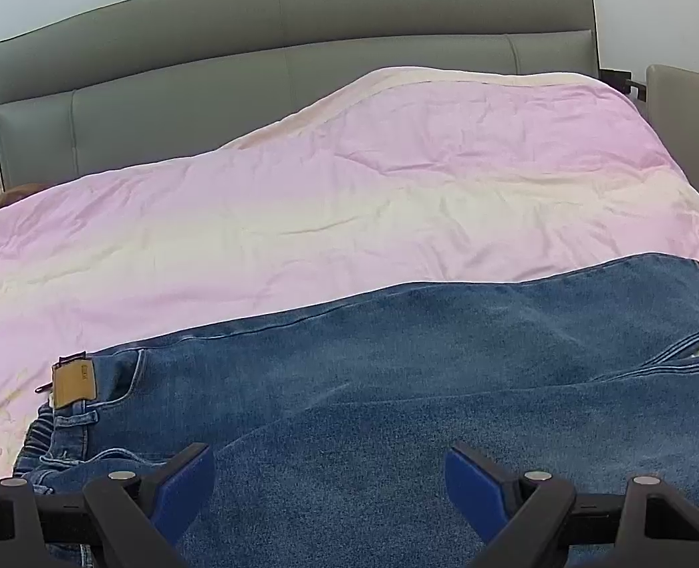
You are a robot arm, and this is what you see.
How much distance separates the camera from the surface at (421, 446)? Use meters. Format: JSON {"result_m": 0.349}
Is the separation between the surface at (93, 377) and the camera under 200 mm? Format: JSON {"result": false}
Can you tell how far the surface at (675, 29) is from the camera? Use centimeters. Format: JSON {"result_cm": 134.8}
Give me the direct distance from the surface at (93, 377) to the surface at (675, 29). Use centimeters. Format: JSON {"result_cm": 199.2}
